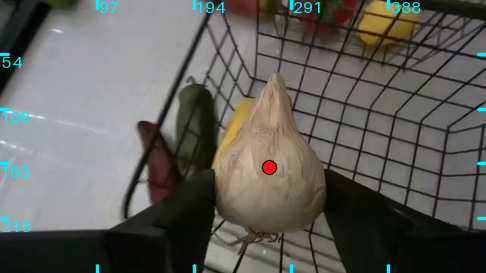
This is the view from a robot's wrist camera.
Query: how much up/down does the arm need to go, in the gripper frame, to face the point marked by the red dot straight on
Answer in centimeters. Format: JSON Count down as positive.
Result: {"down_cm": -1.7}
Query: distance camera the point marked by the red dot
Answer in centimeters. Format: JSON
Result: {"result_cm": 8.6}
